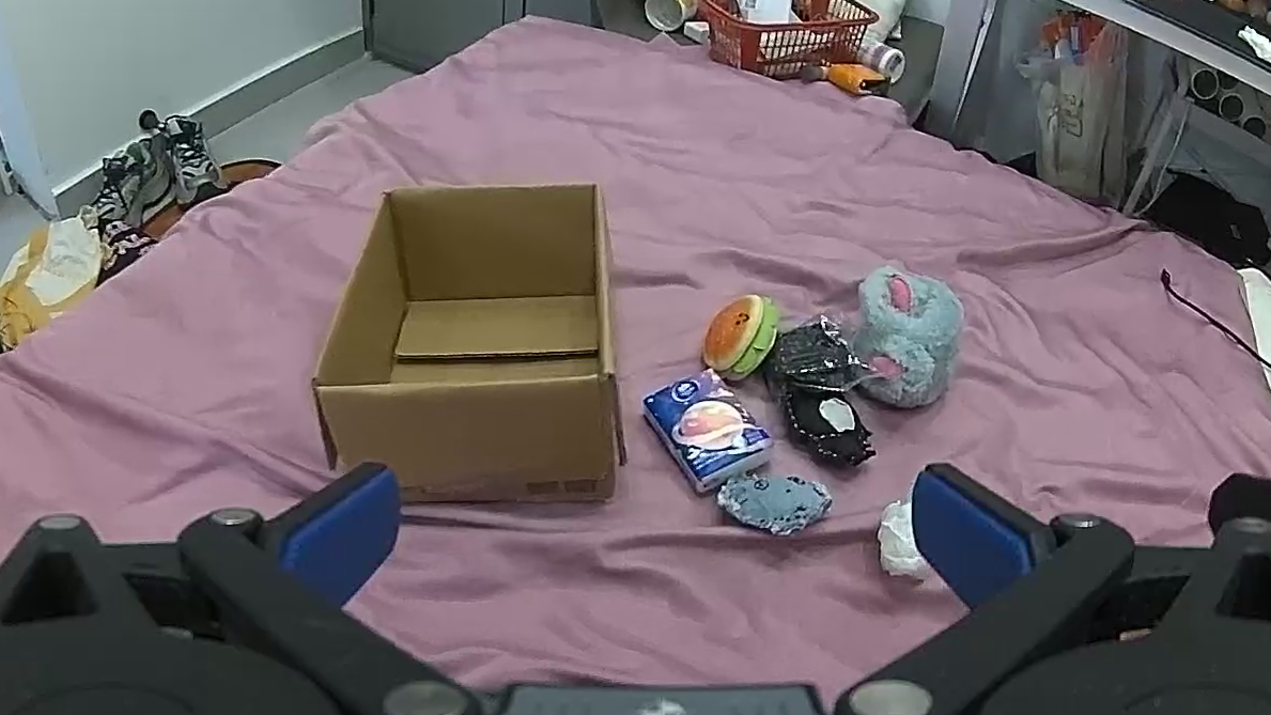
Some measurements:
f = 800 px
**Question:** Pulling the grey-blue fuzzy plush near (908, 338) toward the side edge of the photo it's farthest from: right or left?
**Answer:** Left

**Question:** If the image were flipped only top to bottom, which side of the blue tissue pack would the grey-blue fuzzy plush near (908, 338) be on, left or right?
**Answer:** Right

